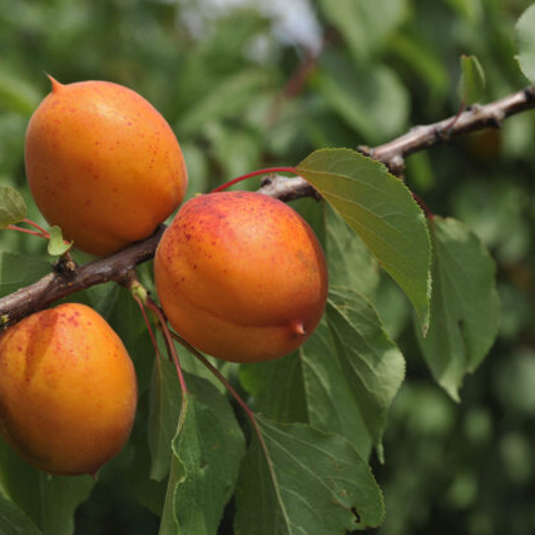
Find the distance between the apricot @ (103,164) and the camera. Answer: About 35.4 centimetres
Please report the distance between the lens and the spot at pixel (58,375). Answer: About 33.3 centimetres
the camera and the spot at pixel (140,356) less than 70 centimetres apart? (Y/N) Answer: Y
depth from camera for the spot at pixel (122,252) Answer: About 37.2 centimetres
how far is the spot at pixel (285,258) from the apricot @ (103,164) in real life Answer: About 6.5 centimetres
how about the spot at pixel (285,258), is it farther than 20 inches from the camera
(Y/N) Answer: N
